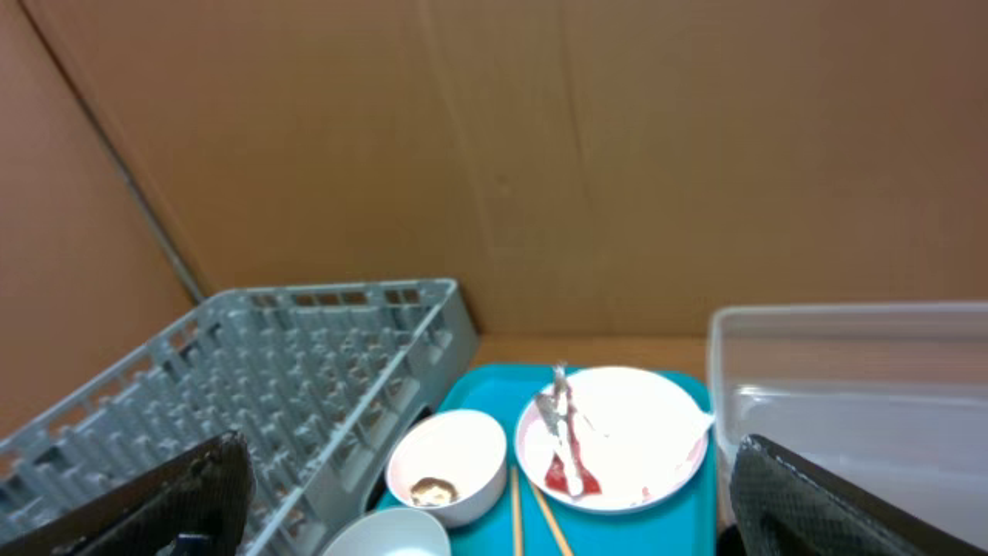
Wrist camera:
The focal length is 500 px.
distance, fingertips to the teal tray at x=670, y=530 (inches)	15.4
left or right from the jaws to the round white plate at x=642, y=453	right
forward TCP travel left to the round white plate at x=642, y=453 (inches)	11.7
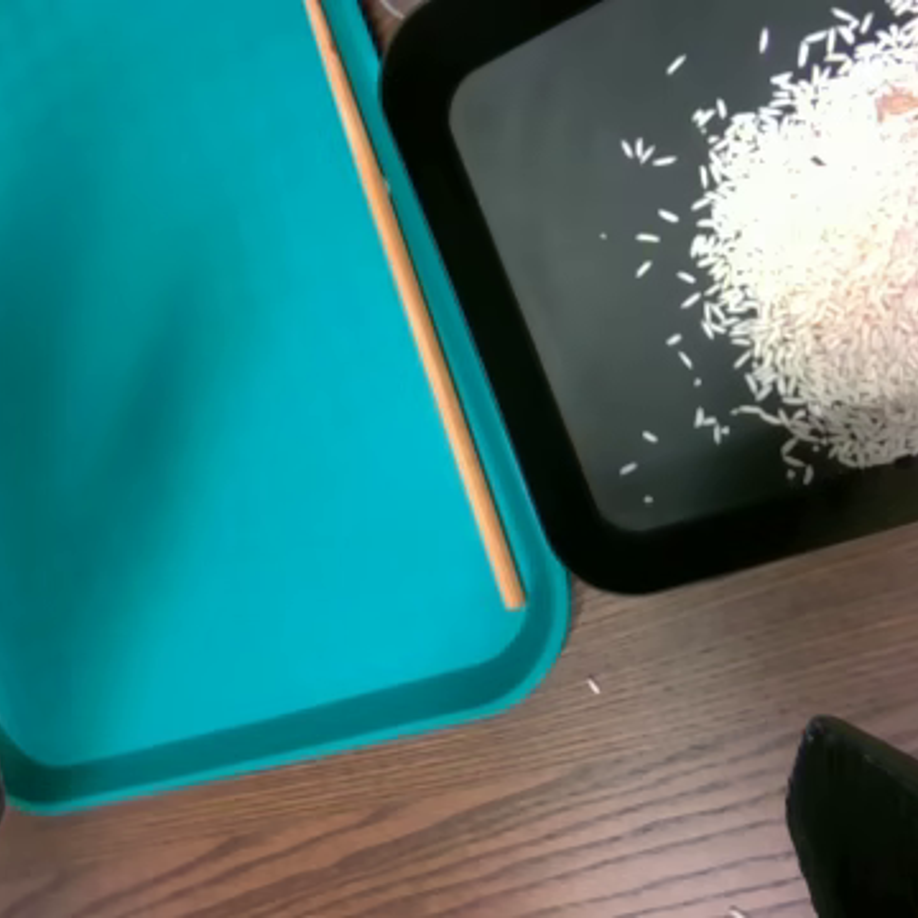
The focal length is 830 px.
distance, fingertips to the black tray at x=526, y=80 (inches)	9.4
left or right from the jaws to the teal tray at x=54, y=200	left
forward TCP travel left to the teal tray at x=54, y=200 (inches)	11.0
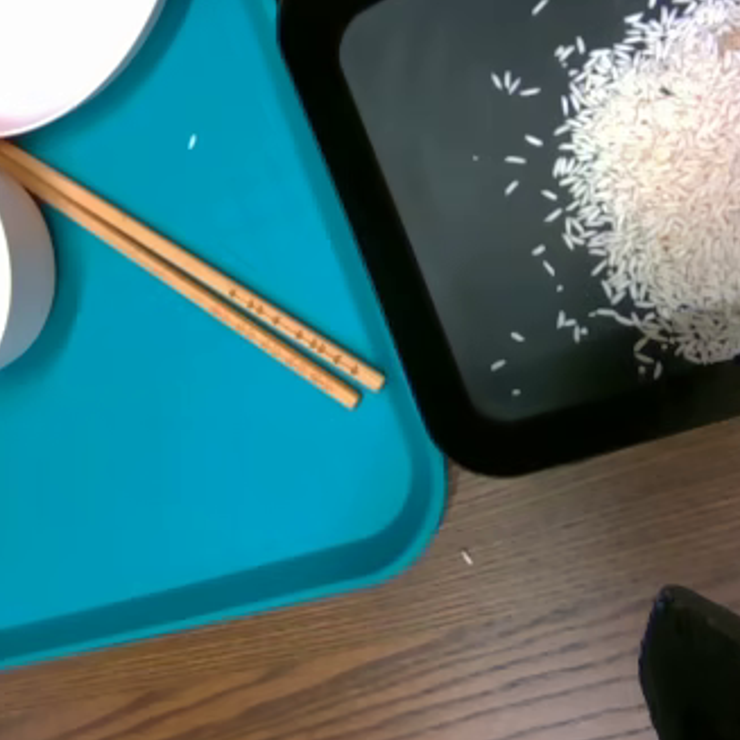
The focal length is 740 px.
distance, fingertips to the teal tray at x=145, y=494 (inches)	10.1
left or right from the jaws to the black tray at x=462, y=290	right
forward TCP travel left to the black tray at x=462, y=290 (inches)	7.6
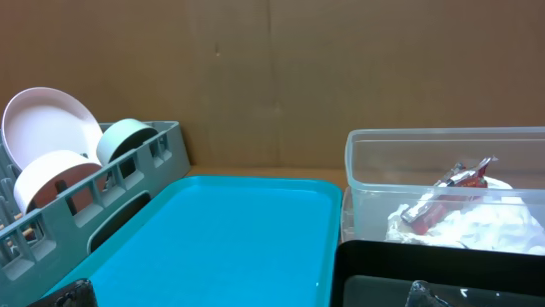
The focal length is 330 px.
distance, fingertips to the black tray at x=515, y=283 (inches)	13.3
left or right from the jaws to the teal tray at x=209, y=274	left
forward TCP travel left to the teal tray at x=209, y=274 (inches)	9.0
